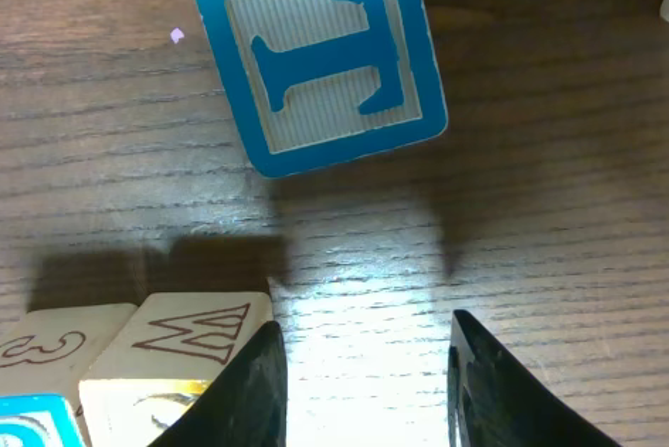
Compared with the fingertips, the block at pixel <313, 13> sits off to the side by 0.5 centimeters to the left.
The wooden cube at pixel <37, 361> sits 6.4 centimeters from the gripper's fingertips.
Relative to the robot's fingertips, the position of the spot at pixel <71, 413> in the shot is lower.
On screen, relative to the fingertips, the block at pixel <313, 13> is higher.
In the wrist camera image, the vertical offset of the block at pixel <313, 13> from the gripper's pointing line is 6.7 centimeters up.
